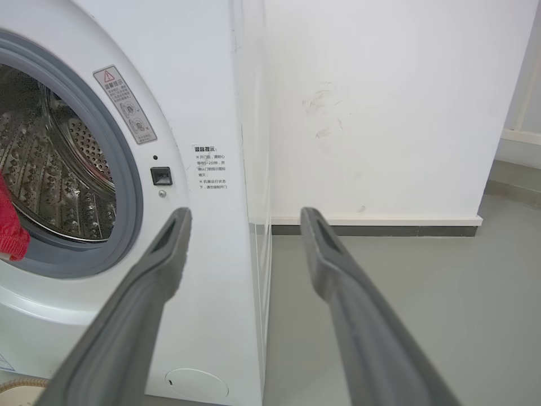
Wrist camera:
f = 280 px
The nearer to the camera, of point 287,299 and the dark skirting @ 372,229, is point 287,299.
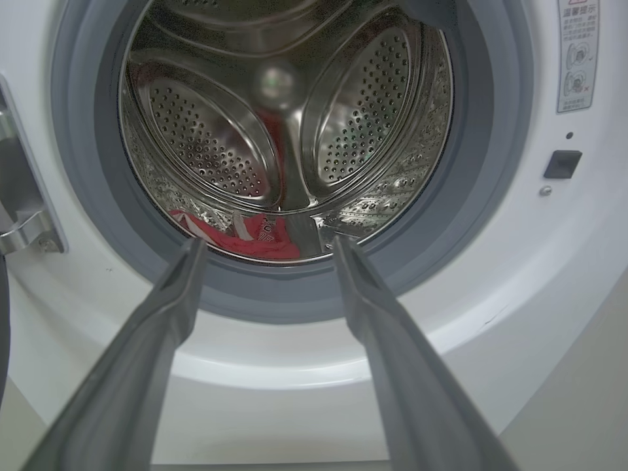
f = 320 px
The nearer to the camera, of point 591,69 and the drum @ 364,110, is point 591,69.
